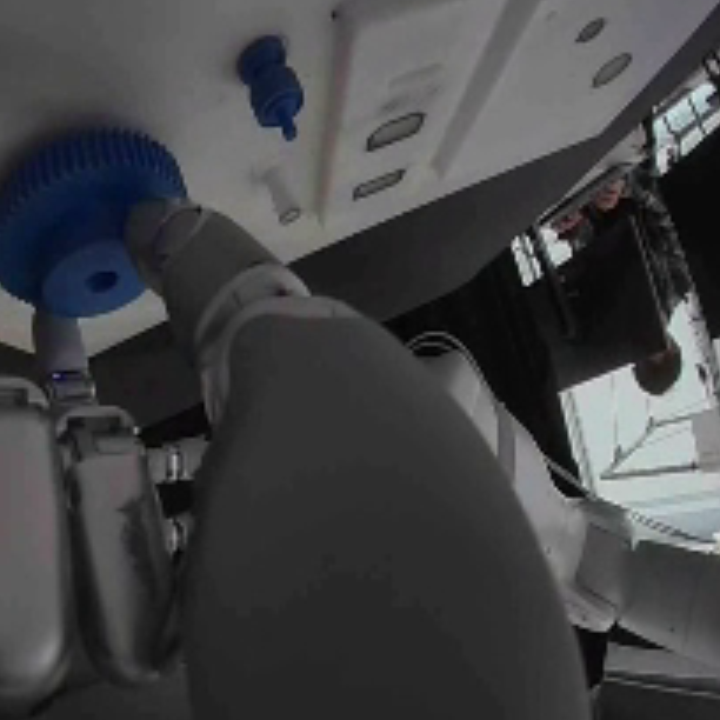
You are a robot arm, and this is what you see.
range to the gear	10.9 cm.
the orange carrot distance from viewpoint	No orange carrot in this image.
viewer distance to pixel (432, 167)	24.2 cm.
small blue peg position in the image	(270, 79)
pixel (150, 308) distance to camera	23.0 cm.
